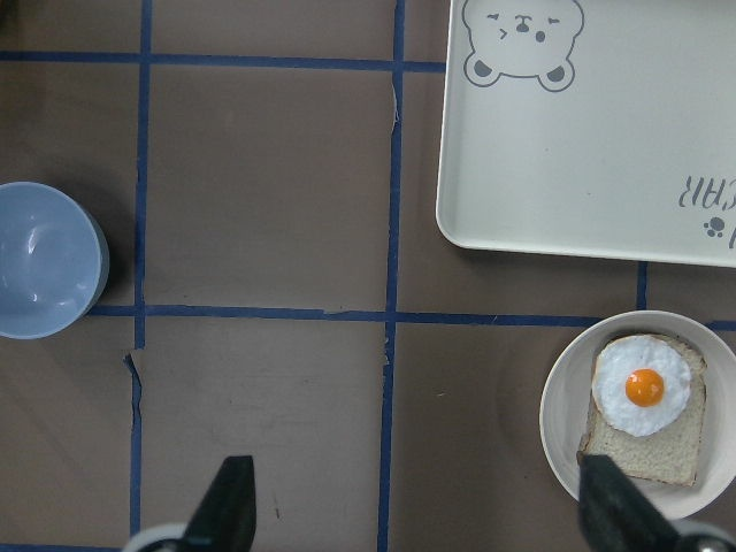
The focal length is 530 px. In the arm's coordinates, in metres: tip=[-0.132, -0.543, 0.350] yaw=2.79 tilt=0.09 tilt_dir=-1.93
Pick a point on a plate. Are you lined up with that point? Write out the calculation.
Plate: pixel (562, 401)
Going straight down, the gripper lands at: (384, 330)
Gap right in the image ≈ 0.167 m
Gap up in the image ≈ -0.067 m
Image right, in the arm's axes = (cos(yaw), sin(yaw)) = (cos(2.79), sin(2.79)) = (-0.939, 0.344)
Image up, in the arm's axes = (-sin(yaw), cos(yaw)) = (-0.344, -0.939)
Move = gap right · image right + gap up · image up = 0.167 · (-0.939, 0.344) + (-0.067) · (-0.344, -0.939) = (-0.134, 0.120) m
New position = tip + move = (-0.132, -0.543) + (-0.134, 0.120) = (-0.266, -0.423) m
Length of the move = √((-0.134)² + 0.120²) = 0.180 m
Lined up (within 0.02 m)? 0.180 ≥ 0.02, so no
